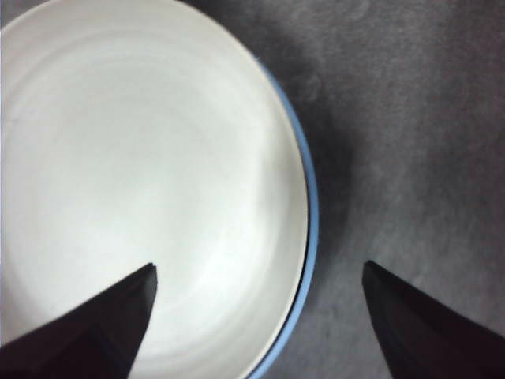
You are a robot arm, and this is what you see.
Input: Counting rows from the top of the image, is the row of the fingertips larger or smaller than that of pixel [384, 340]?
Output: Smaller
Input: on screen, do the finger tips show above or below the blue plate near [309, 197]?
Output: Below
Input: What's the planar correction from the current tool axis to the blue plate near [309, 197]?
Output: Right: 0.8 inches, up: 0.6 inches
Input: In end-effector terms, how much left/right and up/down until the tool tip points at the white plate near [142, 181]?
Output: Left: 2.6 inches, up: 0.1 inches
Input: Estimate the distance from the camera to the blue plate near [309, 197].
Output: 5.8 inches
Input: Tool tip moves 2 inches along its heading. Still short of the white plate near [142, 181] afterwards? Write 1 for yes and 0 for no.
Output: 1
